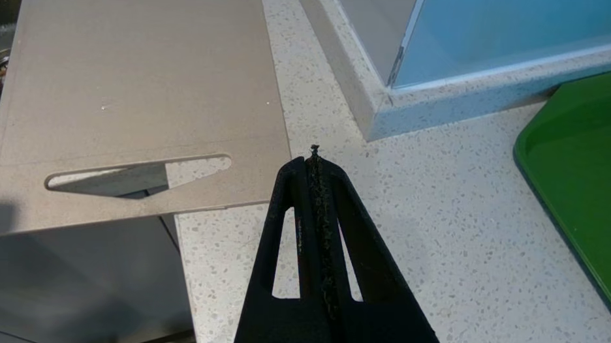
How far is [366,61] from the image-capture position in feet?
1.215

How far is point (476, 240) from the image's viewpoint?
1.084ft

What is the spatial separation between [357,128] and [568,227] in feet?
0.593

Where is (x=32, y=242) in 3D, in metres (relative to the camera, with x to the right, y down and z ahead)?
(-0.261, 0.068, 0.377)

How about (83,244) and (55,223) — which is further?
(83,244)

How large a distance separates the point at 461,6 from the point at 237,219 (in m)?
0.216

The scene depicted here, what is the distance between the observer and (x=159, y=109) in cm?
37.7

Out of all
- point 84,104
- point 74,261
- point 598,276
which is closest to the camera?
point 598,276

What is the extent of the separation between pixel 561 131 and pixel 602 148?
1.50 inches

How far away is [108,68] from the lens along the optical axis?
39.5 cm

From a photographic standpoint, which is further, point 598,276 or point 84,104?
point 84,104

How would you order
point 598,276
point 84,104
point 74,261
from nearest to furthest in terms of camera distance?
1. point 598,276
2. point 84,104
3. point 74,261

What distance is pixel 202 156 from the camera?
1.162ft

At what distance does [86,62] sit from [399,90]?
296 mm

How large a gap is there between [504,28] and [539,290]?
0.191 metres

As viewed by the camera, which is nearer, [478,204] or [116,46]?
[478,204]

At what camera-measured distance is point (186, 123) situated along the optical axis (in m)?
0.371

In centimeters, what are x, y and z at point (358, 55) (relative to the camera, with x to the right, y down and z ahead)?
(4.5, -10.2, 37.8)

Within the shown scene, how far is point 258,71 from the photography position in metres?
0.410

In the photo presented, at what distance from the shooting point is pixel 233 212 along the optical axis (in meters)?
0.330

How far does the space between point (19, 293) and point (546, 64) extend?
59.9 cm

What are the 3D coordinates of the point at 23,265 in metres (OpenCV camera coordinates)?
(-0.296, 0.098, 0.411)

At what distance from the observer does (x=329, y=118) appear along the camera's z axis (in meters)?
0.390
